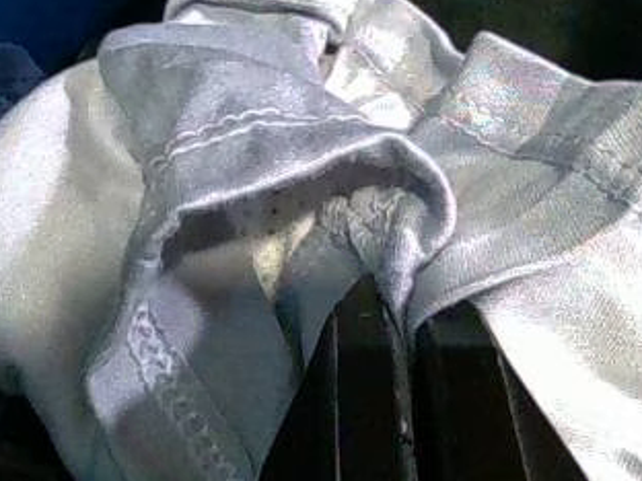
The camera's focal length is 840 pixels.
- Tell me the distance from the viewpoint to the surface at (266, 243). No need to be exact.
- about 0.12 meters
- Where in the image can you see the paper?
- The camera can't see the paper from here.
- What is the depth value of the silvery garment at (346, 179)? No need to be exact.
- about 0.11 meters
